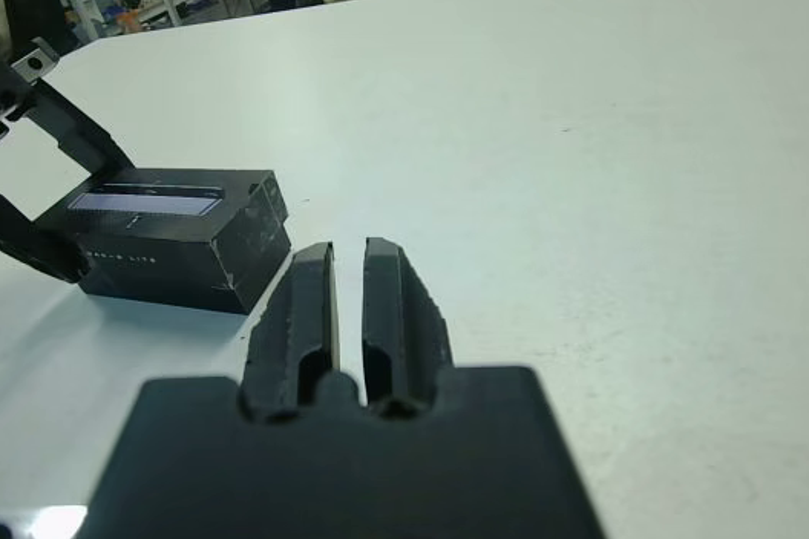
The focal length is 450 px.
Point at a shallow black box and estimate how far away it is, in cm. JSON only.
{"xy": [196, 238], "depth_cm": 18.7}
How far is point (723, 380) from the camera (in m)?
0.137
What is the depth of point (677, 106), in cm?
25.8
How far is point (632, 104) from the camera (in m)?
0.269
